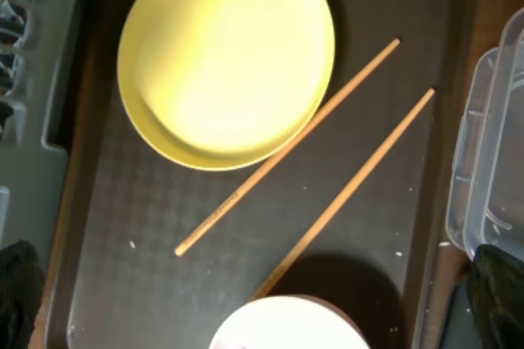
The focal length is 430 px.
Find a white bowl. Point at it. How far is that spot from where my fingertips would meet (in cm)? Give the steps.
Where the fingertips would meet: at (248, 281), depth ≈ 9.5 cm
White bowl: at (284, 331), depth ≈ 30.9 cm
Ahead = object depth - fingertip depth = 30.9 - 9.5 = 21.4 cm
Right of the fingertips ≈ 2.5 cm
Down from the fingertips ≈ 11.4 cm
Distance = √(ahead² + right² + down²) = √(21.4² + 2.5² + 11.4²) = 24.4 cm
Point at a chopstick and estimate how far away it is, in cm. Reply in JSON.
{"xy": [236, 196], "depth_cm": 34.3}
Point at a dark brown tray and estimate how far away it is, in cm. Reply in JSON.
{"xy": [142, 300], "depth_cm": 36.4}
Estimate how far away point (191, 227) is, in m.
0.355
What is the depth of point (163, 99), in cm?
37.2
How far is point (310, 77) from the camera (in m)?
0.330
